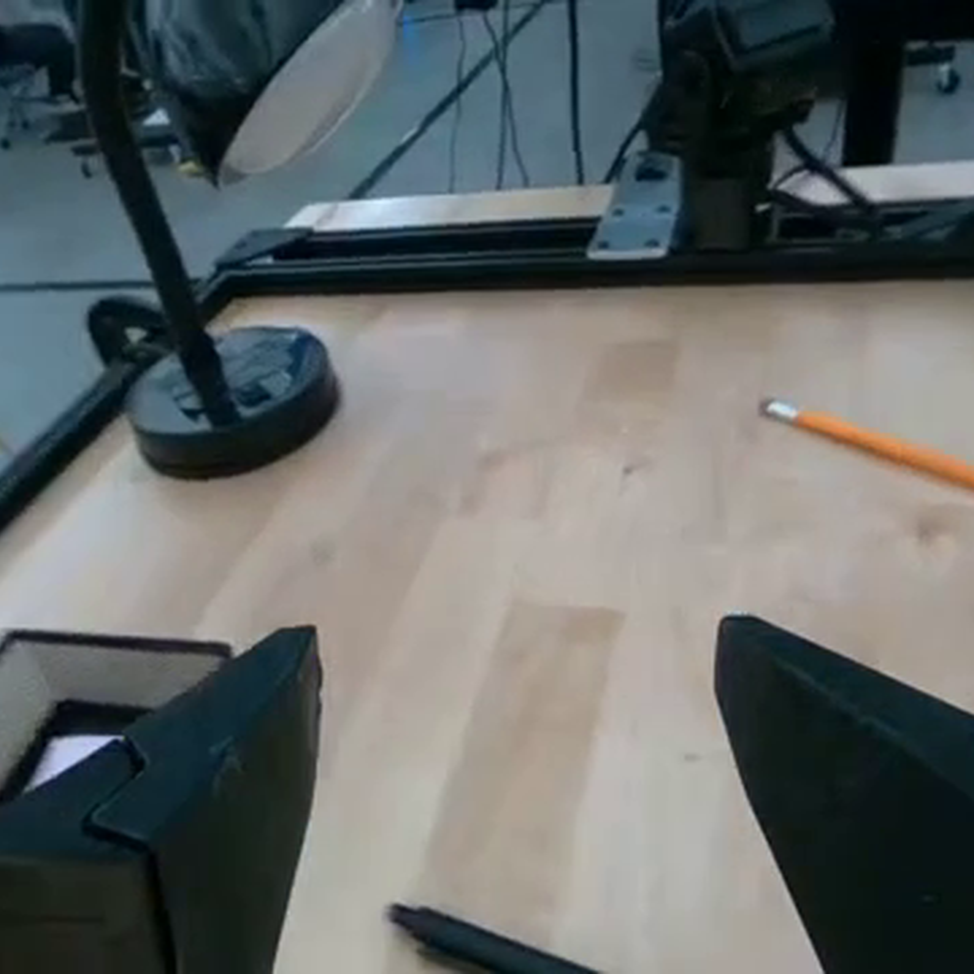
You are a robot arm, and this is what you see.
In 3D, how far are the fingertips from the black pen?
Approximately 19.1 cm.

